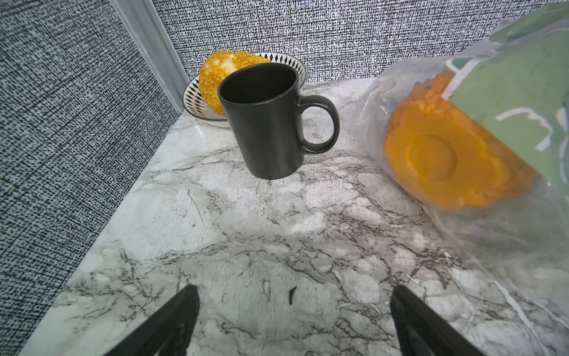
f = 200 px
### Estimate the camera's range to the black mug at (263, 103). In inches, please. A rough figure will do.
7 inches

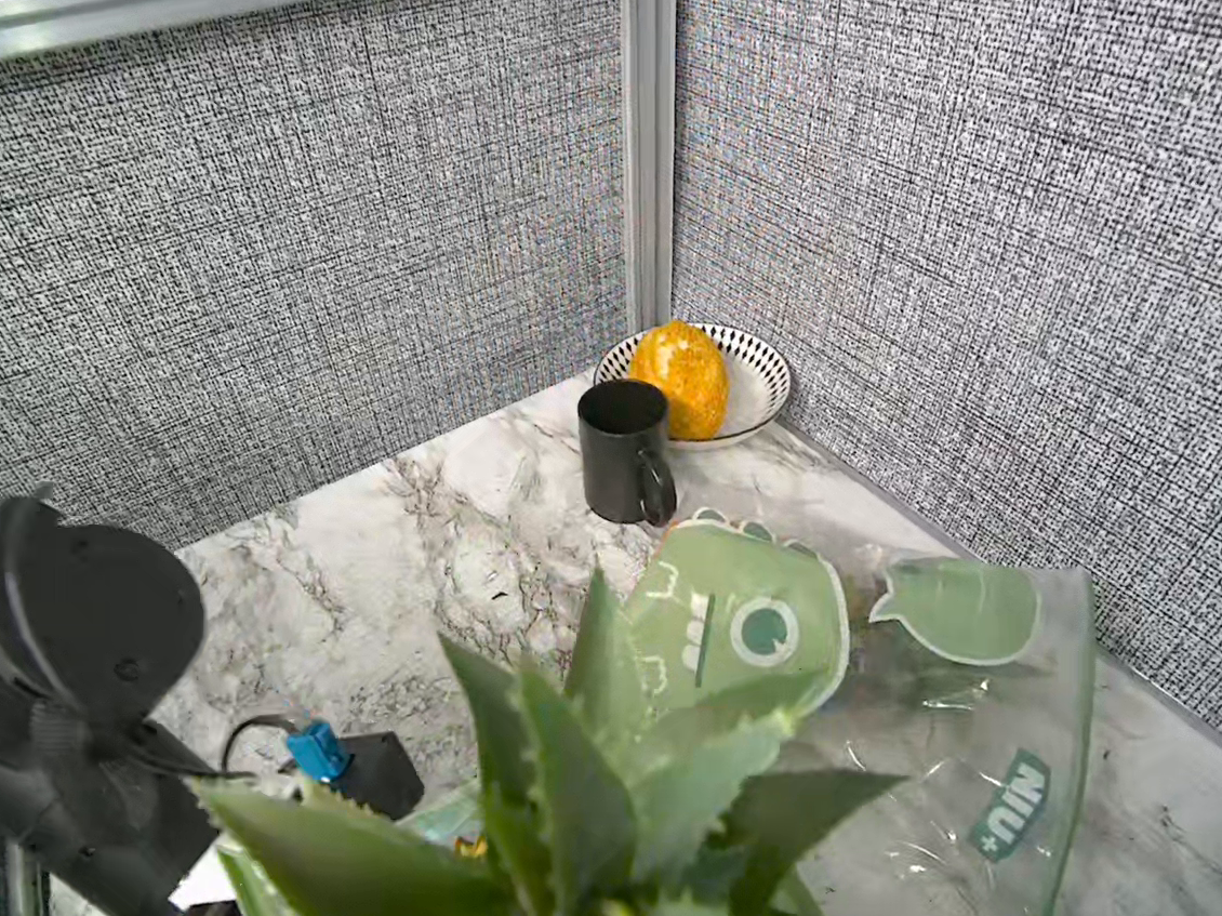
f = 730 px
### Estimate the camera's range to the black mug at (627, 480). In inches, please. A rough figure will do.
25 inches

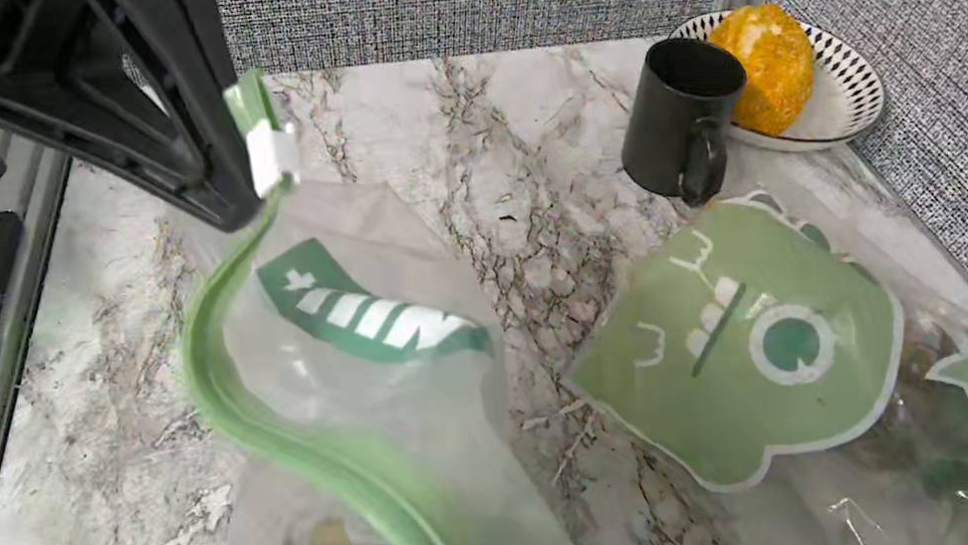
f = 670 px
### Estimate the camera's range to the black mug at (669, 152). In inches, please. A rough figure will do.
22 inches

